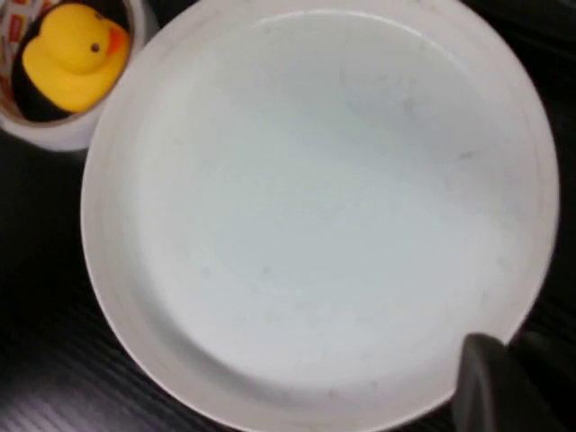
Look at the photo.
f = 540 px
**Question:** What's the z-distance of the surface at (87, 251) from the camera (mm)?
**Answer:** 254

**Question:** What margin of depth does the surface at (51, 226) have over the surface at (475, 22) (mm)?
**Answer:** 43

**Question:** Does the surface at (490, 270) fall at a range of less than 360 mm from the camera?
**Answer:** yes

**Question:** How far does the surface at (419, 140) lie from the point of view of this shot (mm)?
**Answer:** 238

